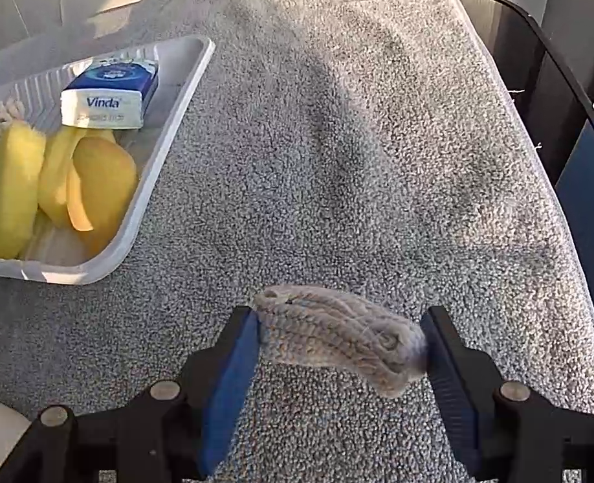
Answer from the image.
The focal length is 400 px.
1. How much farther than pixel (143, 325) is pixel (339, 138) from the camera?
4.3 centimeters
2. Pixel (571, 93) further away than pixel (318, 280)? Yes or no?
Yes
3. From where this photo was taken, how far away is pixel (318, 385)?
14.6 centimeters
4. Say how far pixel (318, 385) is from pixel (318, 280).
4.6 centimeters
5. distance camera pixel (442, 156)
20.2 centimeters
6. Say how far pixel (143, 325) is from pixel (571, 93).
32.3 centimeters
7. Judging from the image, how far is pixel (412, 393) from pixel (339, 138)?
13.8 centimeters
